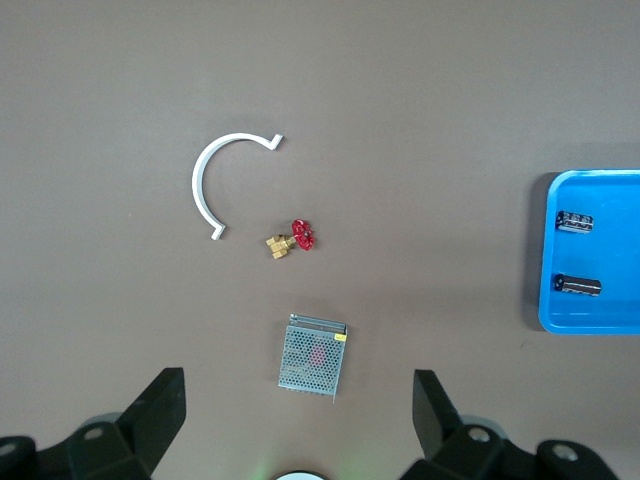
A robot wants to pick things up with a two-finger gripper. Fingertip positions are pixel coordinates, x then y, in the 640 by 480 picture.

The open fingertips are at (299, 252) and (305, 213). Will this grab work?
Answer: Yes

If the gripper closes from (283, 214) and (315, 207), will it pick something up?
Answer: No

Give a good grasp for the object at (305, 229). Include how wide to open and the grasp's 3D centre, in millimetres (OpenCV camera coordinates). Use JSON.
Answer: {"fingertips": [[291, 237], [316, 230]], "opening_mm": 44, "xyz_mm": [-31, -17, 630]}

